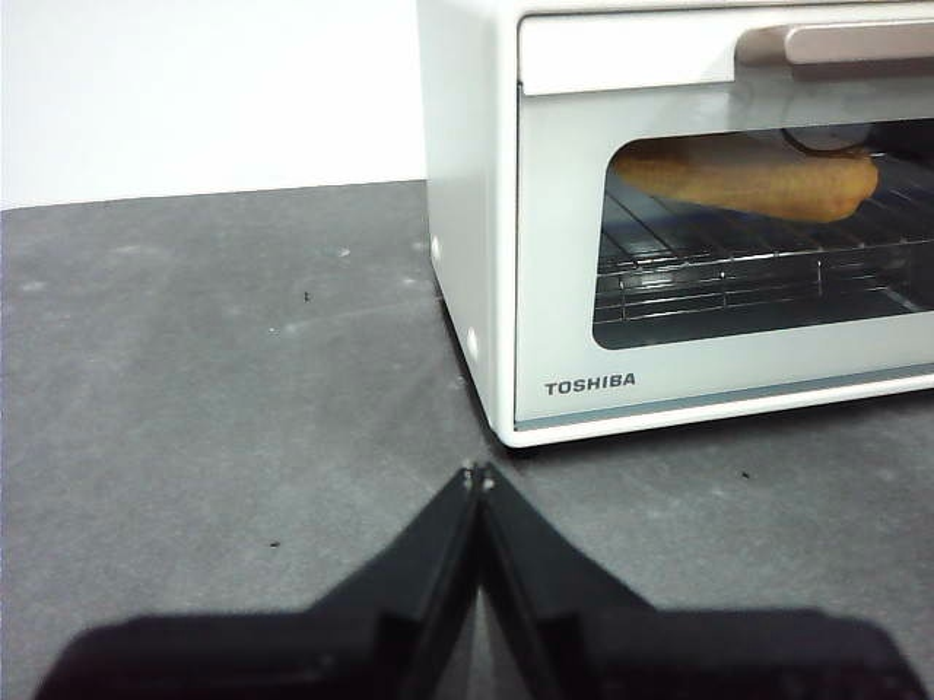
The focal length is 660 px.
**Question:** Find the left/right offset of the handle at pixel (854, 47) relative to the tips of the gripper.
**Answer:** Right by 11.3 cm

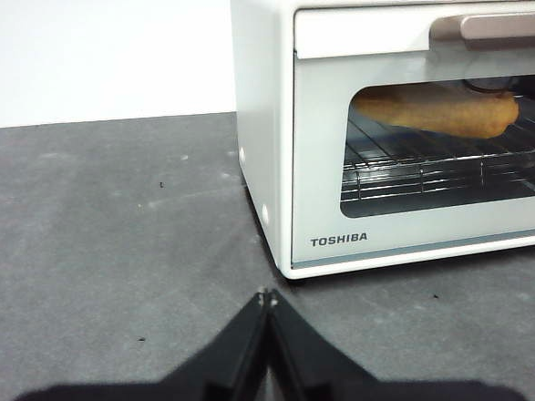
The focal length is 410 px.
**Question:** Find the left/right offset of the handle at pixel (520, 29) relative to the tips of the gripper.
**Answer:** Right by 12.3 cm

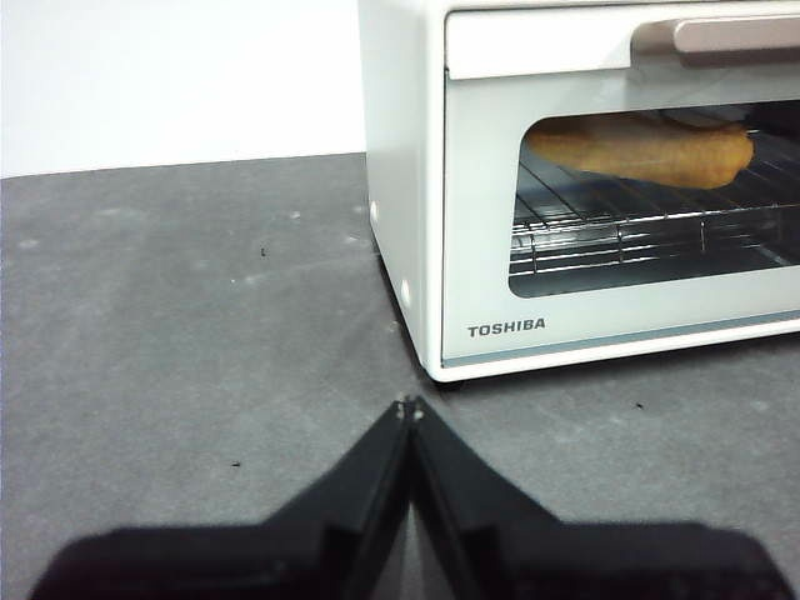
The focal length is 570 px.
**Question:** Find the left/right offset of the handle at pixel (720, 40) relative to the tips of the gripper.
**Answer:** Right by 10.9 cm

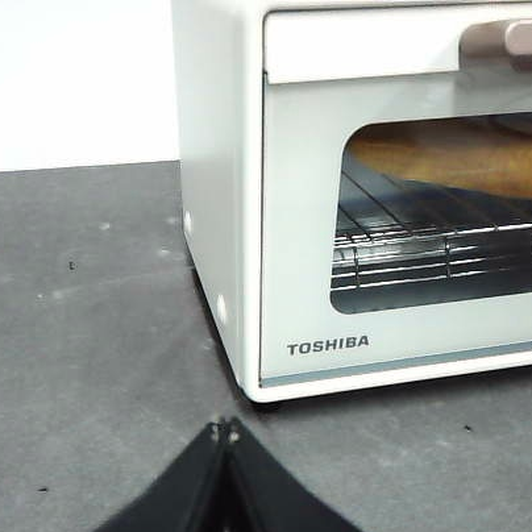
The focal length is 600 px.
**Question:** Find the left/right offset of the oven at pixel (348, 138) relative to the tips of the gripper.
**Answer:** Right by 4.8 cm

